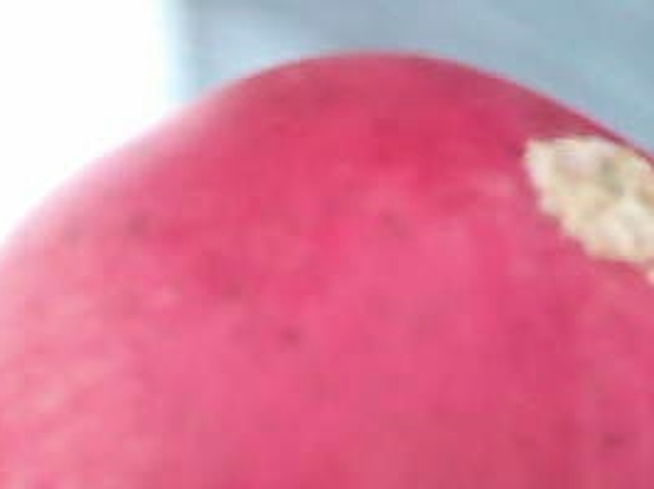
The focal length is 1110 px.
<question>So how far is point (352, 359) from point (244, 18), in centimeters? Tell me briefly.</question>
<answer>Point (352, 359) and point (244, 18) are 13.7 centimeters apart.</answer>
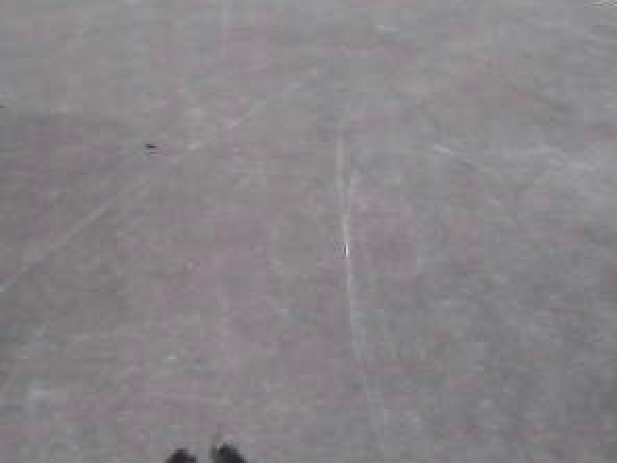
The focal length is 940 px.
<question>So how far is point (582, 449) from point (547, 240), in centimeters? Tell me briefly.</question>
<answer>Point (582, 449) and point (547, 240) are 13.5 centimeters apart.</answer>
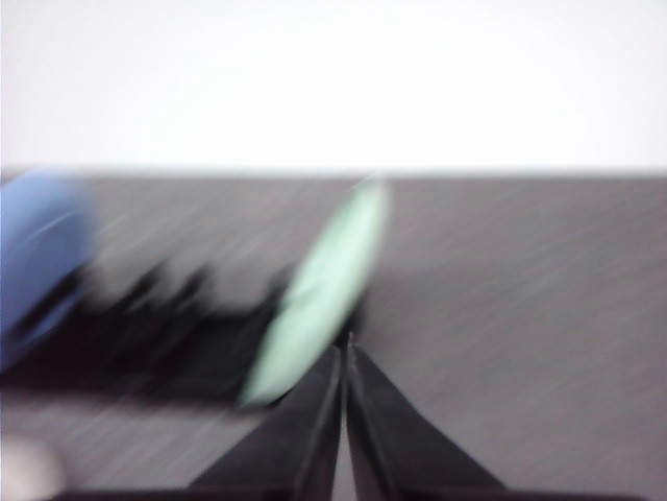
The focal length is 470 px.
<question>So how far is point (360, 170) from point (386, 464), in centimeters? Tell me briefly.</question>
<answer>Point (360, 170) and point (386, 464) are 74.5 centimeters apart.</answer>
